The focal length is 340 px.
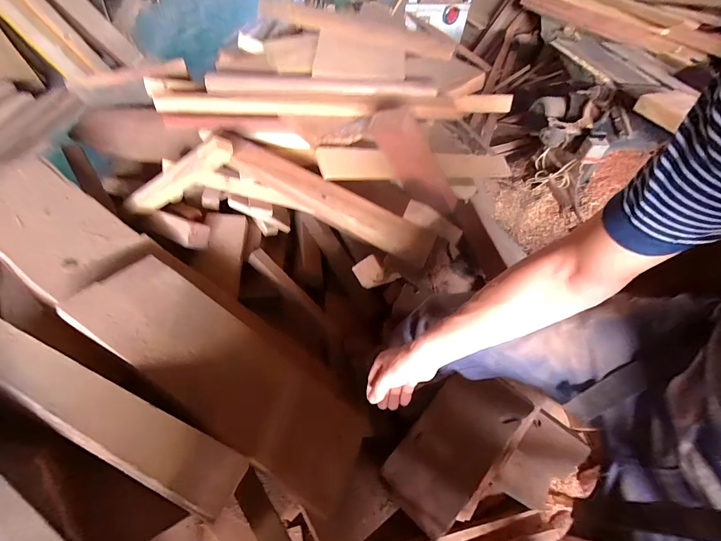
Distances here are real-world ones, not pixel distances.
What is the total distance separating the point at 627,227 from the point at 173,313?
2.813 feet

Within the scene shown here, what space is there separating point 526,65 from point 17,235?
2.627m

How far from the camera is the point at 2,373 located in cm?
63.2

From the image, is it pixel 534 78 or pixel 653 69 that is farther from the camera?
pixel 534 78

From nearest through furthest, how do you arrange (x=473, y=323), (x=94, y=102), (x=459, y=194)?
(x=473, y=323) < (x=459, y=194) < (x=94, y=102)

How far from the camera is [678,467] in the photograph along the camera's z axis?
1.300 feet

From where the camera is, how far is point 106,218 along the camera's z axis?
0.929 meters

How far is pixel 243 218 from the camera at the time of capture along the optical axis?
3.732 ft

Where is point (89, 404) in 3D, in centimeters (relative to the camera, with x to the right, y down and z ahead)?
(-51.3, 25.3, 63.2)

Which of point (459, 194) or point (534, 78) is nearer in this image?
point (459, 194)

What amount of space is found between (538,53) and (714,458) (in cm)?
260.5

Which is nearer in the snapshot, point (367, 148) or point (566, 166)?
point (367, 148)

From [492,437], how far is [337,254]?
0.786 metres

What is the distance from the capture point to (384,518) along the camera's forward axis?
2.933 feet

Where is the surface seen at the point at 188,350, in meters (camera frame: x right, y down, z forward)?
(-0.403, 0.187, 0.784)

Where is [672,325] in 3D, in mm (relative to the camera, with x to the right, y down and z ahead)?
(396, 69, 446)

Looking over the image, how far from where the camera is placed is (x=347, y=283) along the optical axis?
136.1 cm

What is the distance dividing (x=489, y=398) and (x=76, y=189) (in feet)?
4.192

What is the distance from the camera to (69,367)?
66.2 cm

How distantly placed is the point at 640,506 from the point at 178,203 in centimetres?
133.6

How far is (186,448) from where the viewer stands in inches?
24.14

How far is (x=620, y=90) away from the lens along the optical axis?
4.502ft

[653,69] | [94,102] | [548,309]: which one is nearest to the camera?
[548,309]
